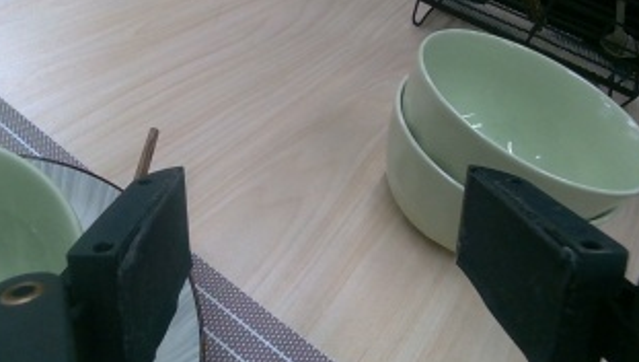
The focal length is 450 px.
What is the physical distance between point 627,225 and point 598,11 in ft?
0.682

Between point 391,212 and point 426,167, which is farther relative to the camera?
point 391,212

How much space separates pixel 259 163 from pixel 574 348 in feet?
0.686

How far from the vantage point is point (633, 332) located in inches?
2.59

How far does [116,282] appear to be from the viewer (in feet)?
0.197

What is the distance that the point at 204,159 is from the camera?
256 millimetres

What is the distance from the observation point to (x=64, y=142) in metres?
0.237

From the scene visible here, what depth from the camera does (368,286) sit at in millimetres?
228

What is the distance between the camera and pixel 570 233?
0.075 metres

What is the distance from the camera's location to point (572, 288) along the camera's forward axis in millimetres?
71

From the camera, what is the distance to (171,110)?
276mm

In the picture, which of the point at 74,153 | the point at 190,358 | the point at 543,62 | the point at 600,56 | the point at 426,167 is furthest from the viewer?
the point at 600,56

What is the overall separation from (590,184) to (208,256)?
0.657 ft

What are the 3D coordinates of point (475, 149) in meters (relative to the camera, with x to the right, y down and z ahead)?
(0.063, -0.013, 0.187)

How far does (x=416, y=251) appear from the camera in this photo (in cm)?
25.2

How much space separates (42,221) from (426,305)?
0.177 meters

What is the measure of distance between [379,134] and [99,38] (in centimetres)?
21.3

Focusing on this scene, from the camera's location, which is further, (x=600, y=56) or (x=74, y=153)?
(x=600, y=56)

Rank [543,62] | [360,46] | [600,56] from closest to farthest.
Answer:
[543,62], [360,46], [600,56]

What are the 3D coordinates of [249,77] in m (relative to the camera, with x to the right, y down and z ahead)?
(-0.051, -0.076, 0.321)

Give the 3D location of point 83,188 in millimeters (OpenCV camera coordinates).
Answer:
(-104, 3, 188)
